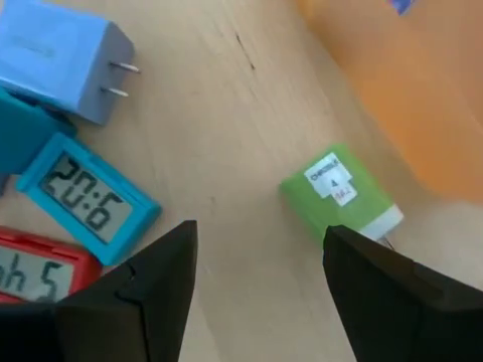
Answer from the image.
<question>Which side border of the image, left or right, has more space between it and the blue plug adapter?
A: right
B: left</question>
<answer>A</answer>
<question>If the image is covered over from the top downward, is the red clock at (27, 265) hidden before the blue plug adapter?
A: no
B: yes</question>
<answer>A</answer>
